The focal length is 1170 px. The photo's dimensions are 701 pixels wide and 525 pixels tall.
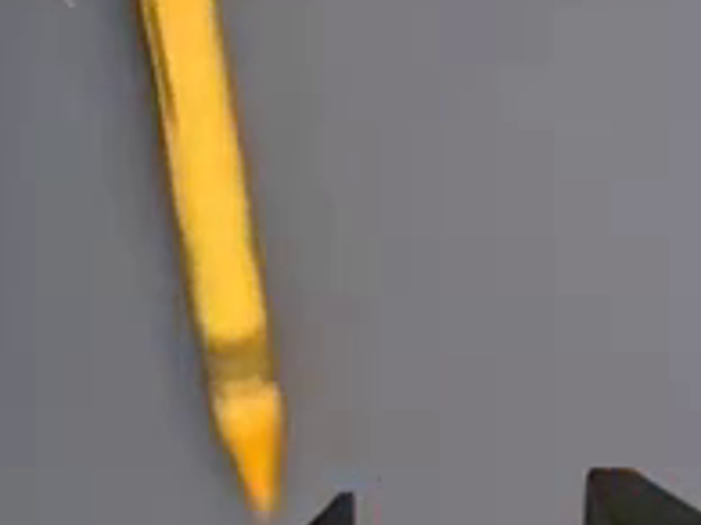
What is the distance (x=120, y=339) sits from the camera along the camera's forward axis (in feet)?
0.470

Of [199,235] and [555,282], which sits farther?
[555,282]

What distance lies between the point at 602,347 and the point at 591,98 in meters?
0.037

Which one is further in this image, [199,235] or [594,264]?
[594,264]

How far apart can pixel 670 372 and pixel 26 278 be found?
99 millimetres

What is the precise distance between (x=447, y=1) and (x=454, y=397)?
5.4 cm

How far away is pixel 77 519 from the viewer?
0.145 m

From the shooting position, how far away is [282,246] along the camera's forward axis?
0.492 ft

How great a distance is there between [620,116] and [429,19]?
0.034 metres

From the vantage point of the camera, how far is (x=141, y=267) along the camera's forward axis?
0.143 metres

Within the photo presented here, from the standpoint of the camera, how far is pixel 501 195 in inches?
6.37

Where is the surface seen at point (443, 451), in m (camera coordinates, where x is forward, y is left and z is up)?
(0.166, -0.013, -0.027)

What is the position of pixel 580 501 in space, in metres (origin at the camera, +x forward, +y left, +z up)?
(0.178, -0.035, -0.037)

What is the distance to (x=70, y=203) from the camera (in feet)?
0.451

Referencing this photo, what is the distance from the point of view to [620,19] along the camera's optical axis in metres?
0.164

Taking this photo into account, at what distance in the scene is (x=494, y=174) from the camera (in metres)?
0.161

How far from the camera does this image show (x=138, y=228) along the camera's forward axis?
142 millimetres

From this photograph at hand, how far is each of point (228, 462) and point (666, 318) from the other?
0.072 metres

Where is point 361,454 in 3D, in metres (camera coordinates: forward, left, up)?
(0.160, -0.001, -0.027)
